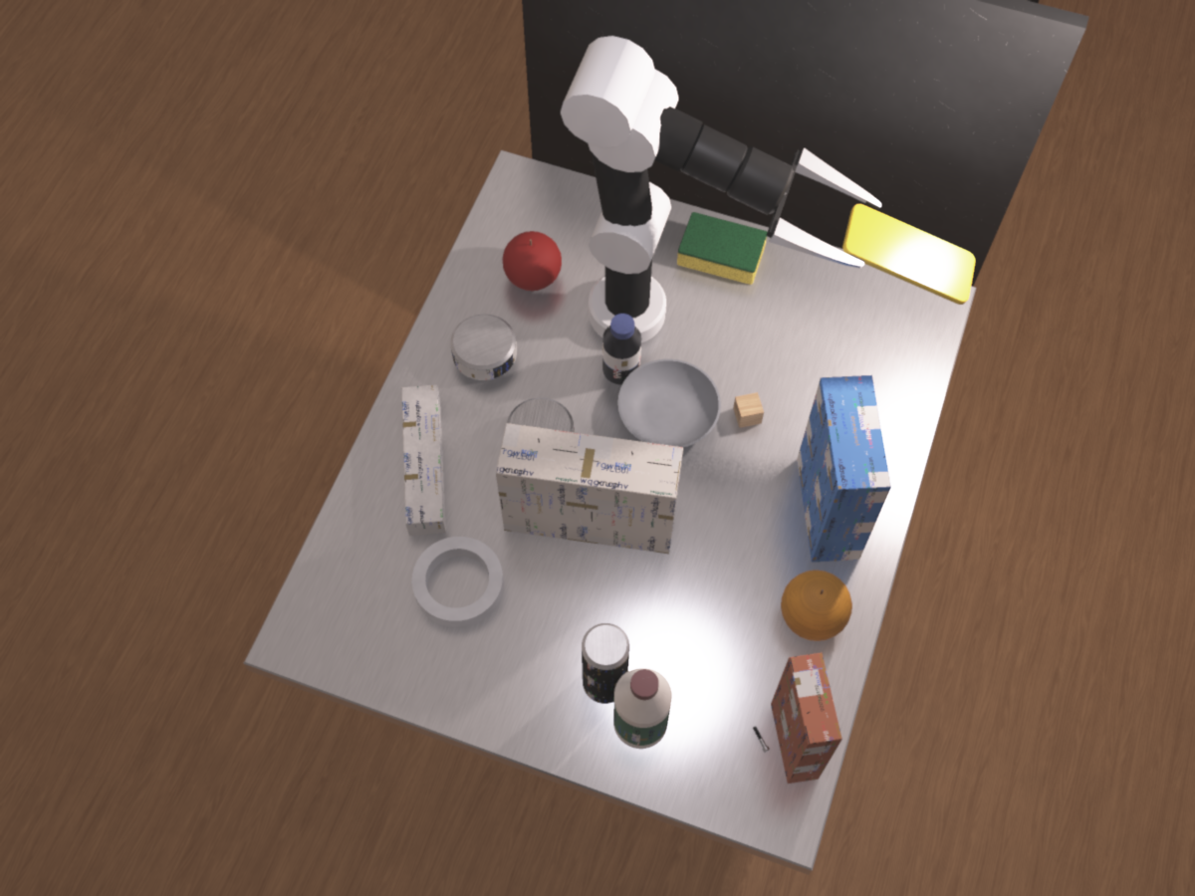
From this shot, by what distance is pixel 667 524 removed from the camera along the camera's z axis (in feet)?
5.201

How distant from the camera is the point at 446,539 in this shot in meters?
1.646

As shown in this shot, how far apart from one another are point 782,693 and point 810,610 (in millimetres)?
111

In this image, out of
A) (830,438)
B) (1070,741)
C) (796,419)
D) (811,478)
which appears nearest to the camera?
(830,438)

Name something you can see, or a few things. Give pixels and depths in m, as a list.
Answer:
- cube [748, 409]: 1.722 m
- can [483, 346]: 1.758 m

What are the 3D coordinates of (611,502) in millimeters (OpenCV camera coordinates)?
(17, 62, 1556)

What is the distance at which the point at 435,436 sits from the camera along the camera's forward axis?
5.566ft

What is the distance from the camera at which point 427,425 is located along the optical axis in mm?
1704

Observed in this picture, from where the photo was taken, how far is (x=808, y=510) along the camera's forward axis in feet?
5.452

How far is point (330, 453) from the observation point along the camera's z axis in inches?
107.99

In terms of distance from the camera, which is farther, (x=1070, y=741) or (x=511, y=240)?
(x=1070, y=741)

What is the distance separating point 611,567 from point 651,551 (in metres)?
0.053

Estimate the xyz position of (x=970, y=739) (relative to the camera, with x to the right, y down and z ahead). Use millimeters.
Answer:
(679, 530, 2476)

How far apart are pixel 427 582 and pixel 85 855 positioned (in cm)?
115.0

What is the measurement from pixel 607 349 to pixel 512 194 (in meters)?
0.337

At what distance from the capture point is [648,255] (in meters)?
1.615

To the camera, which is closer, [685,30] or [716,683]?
[716,683]

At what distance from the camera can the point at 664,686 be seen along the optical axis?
1468 millimetres
